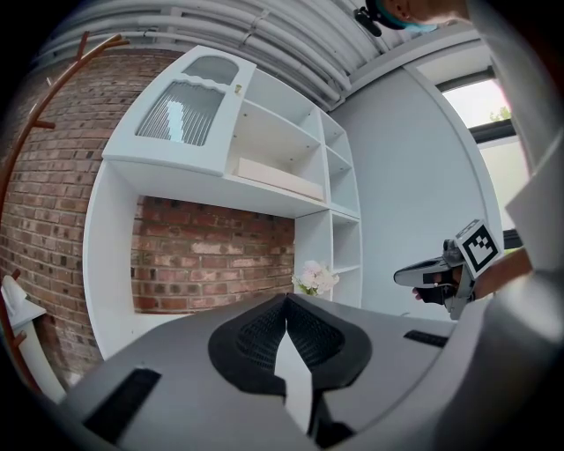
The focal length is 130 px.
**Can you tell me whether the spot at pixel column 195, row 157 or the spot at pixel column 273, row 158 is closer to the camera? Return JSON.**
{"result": "spot at pixel column 195, row 157"}

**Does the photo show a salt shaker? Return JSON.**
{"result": false}

